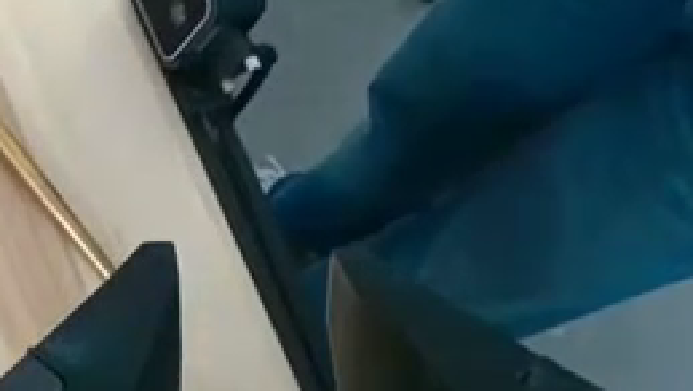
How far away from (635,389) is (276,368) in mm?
1314

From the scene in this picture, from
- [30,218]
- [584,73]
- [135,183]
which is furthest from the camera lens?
[584,73]

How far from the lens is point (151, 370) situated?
0.241 feet

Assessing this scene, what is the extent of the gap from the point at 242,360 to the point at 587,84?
22.46 inches

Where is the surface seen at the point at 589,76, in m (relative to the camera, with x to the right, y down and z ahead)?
(0.207, -0.106, 0.804)

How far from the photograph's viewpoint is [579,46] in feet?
2.572

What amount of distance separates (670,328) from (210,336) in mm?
1433

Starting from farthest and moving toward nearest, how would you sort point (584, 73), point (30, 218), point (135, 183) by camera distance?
point (584, 73) → point (135, 183) → point (30, 218)

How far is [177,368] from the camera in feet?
0.303

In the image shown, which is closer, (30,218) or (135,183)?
(30,218)

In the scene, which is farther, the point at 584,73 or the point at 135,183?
the point at 584,73

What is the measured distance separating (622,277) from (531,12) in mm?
238

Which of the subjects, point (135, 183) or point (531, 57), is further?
point (531, 57)

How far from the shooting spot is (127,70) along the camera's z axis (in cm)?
34.1

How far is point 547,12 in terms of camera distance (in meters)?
0.786

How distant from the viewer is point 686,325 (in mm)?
1638

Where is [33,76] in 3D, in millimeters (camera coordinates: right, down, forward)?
(-122, -46, 320)

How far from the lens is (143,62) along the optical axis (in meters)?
0.346

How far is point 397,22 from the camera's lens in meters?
1.619

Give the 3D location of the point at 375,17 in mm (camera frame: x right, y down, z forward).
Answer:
(47, -325, 1599)

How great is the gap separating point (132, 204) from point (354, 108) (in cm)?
119.1

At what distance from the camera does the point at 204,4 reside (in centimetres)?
31.1

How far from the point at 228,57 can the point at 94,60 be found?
0.057 metres
